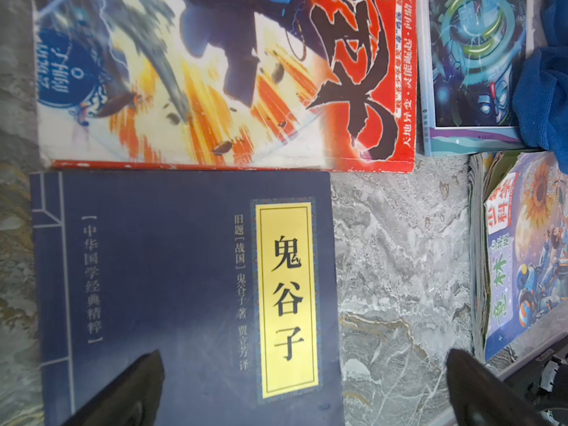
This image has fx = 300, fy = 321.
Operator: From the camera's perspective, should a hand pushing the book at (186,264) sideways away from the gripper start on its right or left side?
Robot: right
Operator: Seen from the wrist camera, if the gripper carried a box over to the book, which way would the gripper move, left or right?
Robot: left
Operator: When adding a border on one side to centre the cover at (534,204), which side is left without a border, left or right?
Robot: left
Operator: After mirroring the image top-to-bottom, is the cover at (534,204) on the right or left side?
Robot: right
